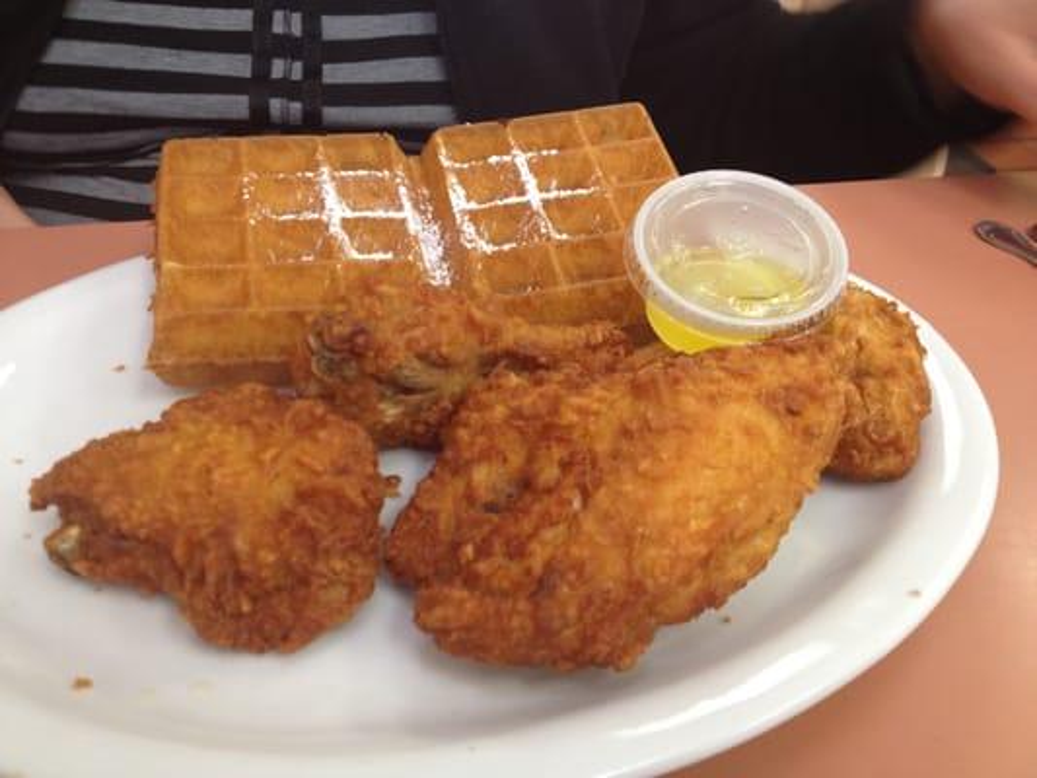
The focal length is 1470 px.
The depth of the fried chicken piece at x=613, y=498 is 365 millimeters.
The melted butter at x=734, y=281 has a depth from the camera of 447 millimeters.
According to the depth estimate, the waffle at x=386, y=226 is 466 millimeters from the camera.
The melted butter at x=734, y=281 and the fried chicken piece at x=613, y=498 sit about 111 millimeters from each other.
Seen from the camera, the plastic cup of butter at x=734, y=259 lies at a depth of 456 millimeters.
